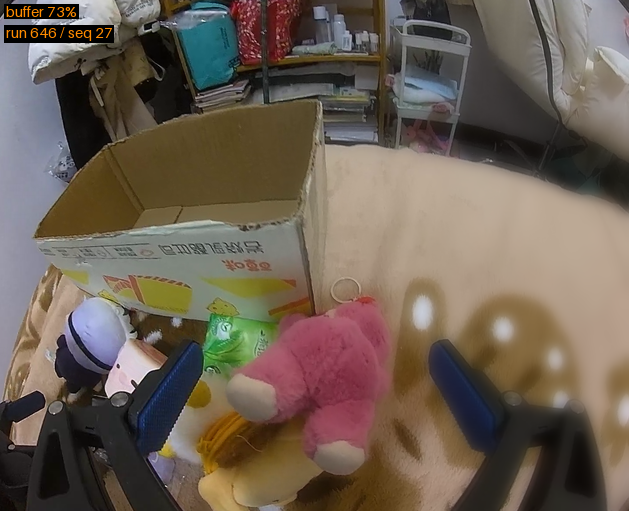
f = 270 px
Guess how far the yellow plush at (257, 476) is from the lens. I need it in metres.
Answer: 0.097
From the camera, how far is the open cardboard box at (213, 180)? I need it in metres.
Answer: 0.257
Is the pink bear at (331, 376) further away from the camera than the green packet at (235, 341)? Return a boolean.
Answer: False
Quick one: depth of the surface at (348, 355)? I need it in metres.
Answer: 0.106
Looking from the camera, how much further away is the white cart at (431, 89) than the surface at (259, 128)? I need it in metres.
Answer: 0.423
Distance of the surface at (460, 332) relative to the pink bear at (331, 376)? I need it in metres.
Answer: 0.141
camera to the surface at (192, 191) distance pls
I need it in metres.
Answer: 0.270
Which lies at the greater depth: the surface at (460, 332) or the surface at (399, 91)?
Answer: surface at (399, 91)
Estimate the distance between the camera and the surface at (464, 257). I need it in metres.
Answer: 0.225
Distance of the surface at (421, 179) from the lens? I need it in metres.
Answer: 0.295
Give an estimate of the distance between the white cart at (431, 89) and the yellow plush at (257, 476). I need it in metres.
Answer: 0.895
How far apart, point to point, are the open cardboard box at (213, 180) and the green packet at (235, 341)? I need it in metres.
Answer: 0.171
